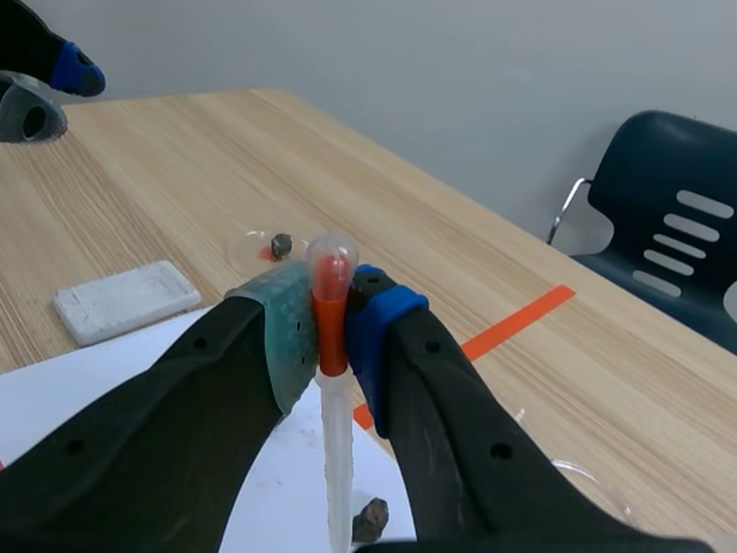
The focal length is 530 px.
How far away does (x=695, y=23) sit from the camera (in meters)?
0.995

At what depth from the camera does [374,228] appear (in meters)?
0.629

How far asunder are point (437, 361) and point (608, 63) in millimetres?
1204

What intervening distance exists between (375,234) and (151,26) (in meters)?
0.975

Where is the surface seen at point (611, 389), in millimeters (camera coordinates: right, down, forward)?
(221, 103, 470)

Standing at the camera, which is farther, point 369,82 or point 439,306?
point 369,82

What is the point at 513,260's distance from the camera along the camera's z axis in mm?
625

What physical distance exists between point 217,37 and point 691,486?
4.135 feet

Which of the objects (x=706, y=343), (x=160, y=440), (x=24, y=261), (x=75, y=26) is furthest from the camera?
(x=75, y=26)

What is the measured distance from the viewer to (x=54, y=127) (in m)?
0.252

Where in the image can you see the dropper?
[335,459]

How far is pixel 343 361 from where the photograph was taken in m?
0.124

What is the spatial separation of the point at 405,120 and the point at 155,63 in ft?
2.079

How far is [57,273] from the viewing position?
0.472 metres

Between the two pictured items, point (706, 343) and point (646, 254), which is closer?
point (706, 343)

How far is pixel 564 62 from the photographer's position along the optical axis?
110.4 centimetres

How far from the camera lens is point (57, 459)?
6.2cm

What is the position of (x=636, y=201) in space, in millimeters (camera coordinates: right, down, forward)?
(581, -163, 1116)
